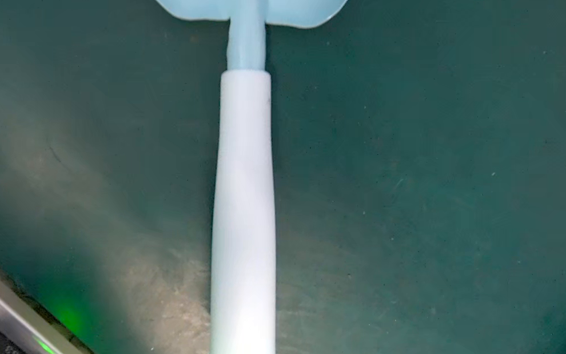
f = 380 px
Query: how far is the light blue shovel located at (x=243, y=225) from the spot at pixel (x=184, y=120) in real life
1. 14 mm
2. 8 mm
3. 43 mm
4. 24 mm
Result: 3. 43 mm
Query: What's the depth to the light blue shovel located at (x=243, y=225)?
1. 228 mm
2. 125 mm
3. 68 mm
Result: 2. 125 mm
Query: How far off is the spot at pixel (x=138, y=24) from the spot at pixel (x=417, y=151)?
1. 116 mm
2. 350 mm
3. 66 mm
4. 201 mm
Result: 1. 116 mm
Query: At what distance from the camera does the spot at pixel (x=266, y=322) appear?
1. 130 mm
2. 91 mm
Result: 1. 130 mm
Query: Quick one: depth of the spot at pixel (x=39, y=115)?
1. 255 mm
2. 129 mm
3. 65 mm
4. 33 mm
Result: 2. 129 mm
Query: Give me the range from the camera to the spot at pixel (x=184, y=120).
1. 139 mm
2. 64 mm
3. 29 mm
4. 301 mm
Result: 1. 139 mm
